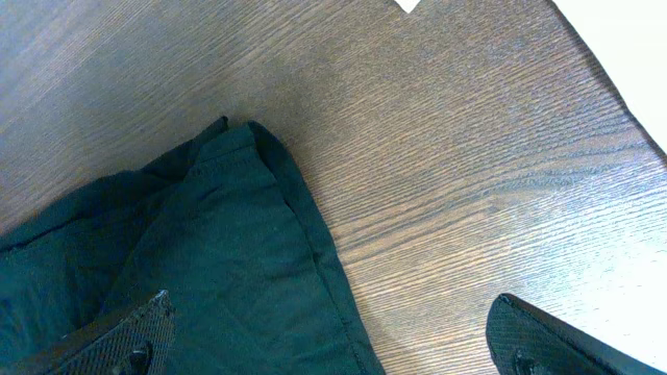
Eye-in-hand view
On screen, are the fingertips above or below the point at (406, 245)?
Below

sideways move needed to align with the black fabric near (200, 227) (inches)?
Left 4.4 in

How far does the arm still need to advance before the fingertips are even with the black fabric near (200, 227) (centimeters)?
Approx. 17.2 cm

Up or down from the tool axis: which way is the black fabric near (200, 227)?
Down

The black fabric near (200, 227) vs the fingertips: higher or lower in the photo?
Higher

